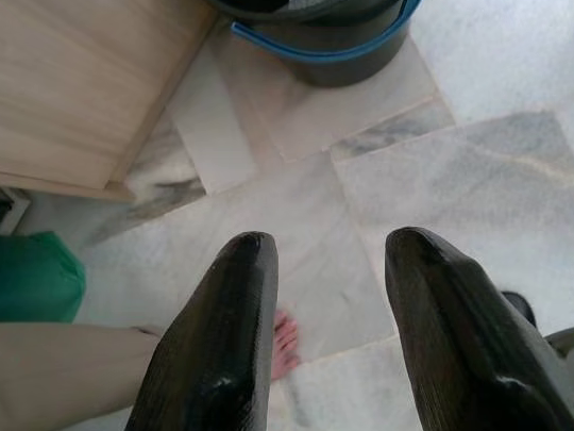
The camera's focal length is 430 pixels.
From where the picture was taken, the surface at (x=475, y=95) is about 25.7 in away.
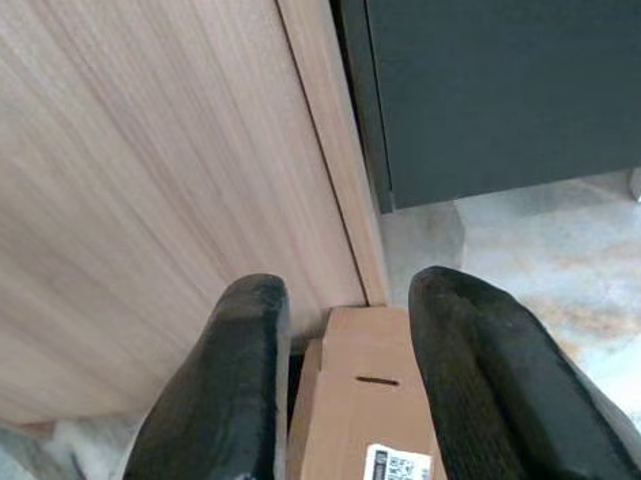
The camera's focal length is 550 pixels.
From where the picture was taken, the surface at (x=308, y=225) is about 17.0 in away.
